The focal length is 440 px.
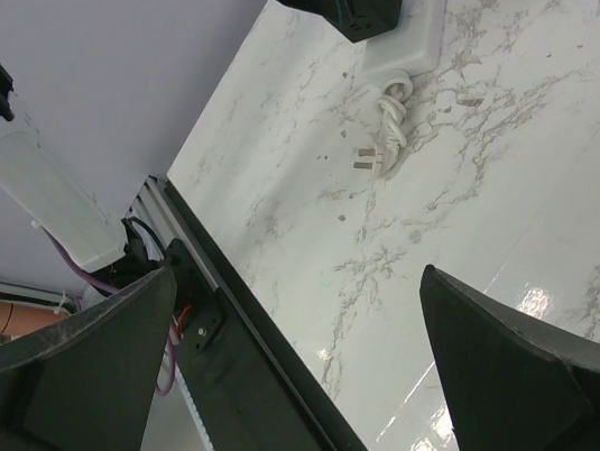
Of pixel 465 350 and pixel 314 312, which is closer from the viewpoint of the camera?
pixel 465 350

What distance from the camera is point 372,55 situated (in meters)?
0.464

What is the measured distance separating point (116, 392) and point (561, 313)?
0.299 m

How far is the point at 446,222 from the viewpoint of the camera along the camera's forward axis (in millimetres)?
381

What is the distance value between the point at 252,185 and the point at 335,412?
31.1cm

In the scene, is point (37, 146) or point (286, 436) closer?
point (37, 146)

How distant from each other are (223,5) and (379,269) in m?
0.583

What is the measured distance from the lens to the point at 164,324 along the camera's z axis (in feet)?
0.458

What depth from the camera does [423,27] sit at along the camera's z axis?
0.428 meters

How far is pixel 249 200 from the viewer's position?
59.2 centimetres

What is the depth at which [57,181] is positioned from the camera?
0.418m

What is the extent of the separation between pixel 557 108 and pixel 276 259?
0.320 meters

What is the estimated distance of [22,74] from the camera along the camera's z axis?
657 millimetres

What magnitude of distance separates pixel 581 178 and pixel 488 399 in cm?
28.5

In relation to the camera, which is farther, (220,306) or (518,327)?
(220,306)

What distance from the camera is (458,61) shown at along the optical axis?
42.4 centimetres

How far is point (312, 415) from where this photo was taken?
0.422 metres

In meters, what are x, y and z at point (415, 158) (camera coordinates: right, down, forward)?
(0.112, -0.065, 0.424)

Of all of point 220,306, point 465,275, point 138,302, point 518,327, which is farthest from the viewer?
point 220,306

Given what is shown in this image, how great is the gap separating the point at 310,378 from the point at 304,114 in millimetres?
322

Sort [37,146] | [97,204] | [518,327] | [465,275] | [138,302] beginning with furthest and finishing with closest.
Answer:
1. [97,204]
2. [37,146]
3. [465,275]
4. [138,302]
5. [518,327]

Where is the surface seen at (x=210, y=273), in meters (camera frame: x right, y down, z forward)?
(-0.121, 0.064, 0.595)

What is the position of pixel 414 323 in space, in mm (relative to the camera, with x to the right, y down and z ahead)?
(97, 83, 373)
